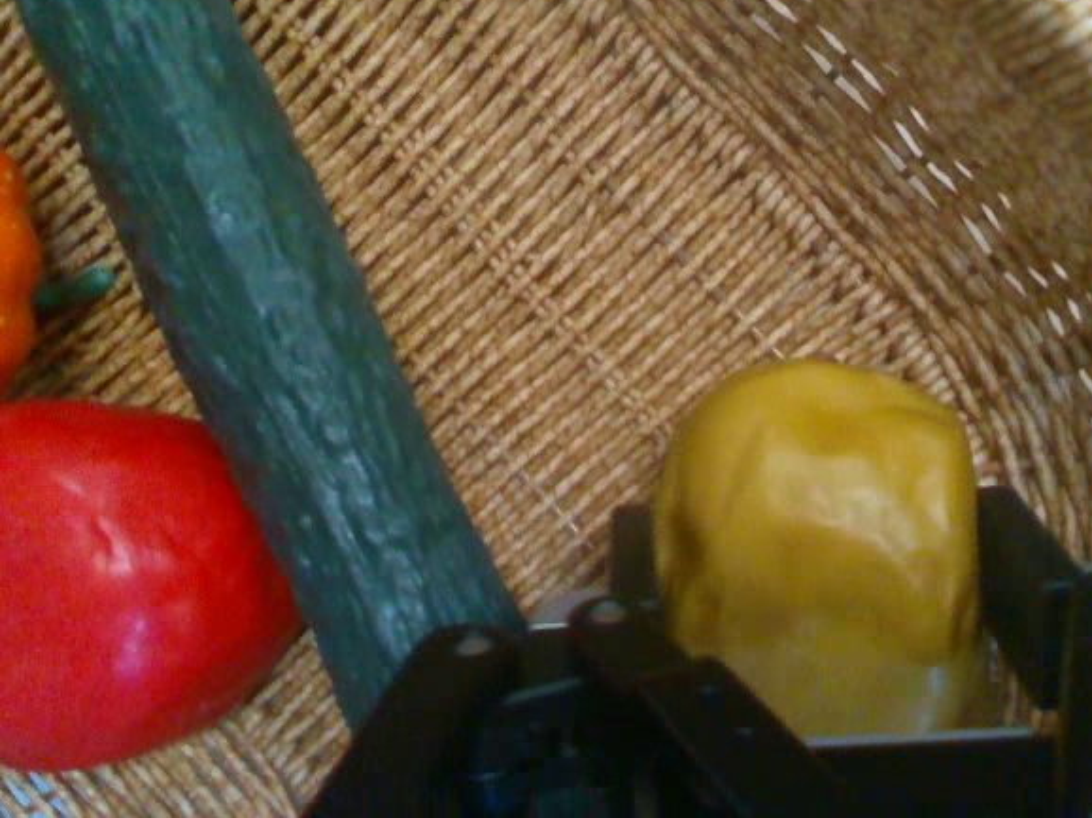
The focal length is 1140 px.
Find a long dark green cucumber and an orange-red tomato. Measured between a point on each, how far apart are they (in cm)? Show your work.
Long dark green cucumber: pixel (246, 346), depth ≈ 20.4 cm
Orange-red tomato: pixel (17, 299), depth ≈ 22.3 cm
Offset across the image ≈ 5.0 cm
Depth offset = 22.3 - 20.4 = 1.9 cm
Distance = √(offset across the image² + depth offset²) = √(5.0² + 1.9²) = 5.3 cm
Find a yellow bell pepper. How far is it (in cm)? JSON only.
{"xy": [820, 535], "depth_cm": 16.9}
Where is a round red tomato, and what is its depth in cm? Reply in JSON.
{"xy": [123, 582], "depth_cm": 20.0}
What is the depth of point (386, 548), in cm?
20.1
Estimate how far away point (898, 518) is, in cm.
16.8
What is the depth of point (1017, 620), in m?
0.157
